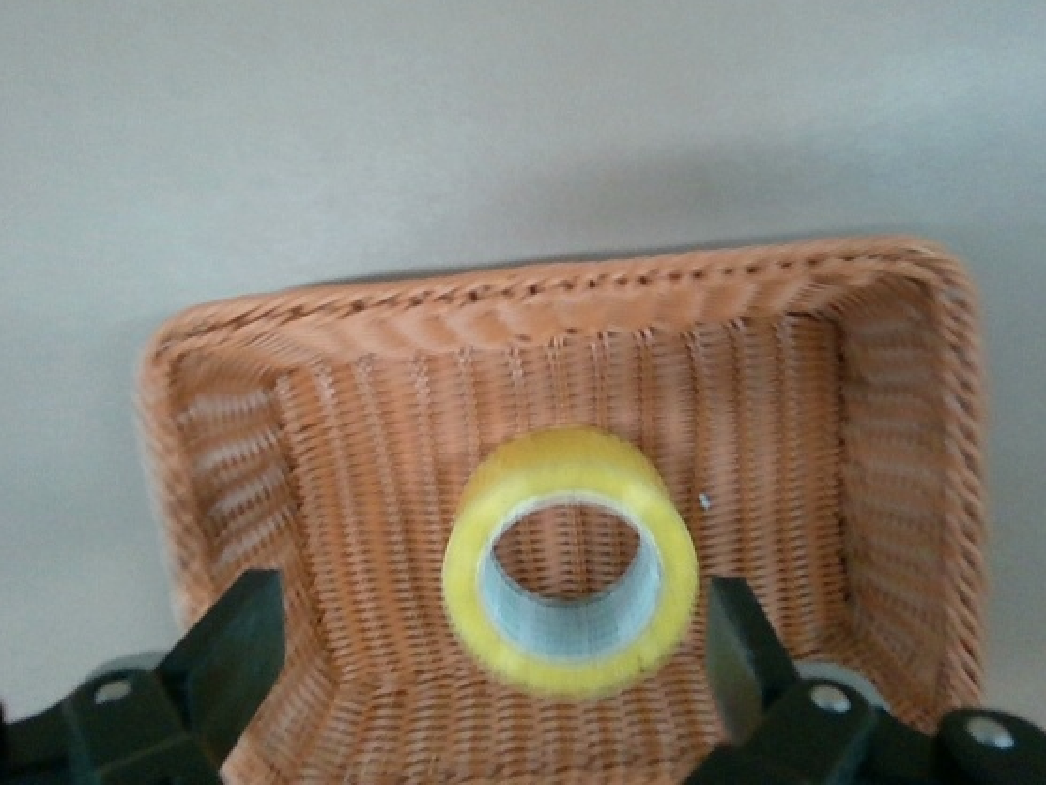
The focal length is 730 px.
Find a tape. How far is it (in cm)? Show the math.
Position in the image: (584, 648)
Edge pixels: (570, 429), (570, 697)
Span in pixels = 697 - 429 = 268 px
Physical span ≈ 12.2 cm
Distance = focal length × physical span / span in pixels = 730 × 12.2 / 268 = 33.2 cm
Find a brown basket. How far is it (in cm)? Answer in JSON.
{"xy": [793, 382], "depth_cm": 35.5}
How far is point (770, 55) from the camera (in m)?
0.331
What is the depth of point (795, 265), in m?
0.290
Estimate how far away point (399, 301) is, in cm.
29.0
